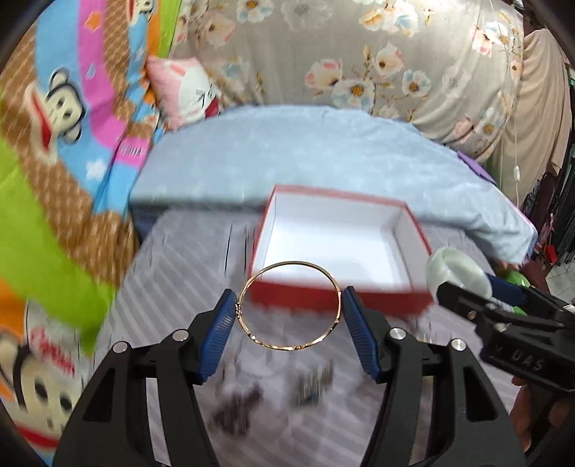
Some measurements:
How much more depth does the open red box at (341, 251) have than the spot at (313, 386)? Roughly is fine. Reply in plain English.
About 6 in.
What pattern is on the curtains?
Flowers
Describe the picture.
Black gripper fingers hold a thin gold-coloured ring in front of an open red box with a white inside, with a light blue cloth, floral curtains and a colourful cartoon-print fabric around it.
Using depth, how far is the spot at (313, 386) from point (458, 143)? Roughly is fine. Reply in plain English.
Somewhere around 53 in.
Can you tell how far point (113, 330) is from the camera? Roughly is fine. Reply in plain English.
8 in from the camera.
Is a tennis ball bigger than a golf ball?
Yes, it's bigger
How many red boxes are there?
One
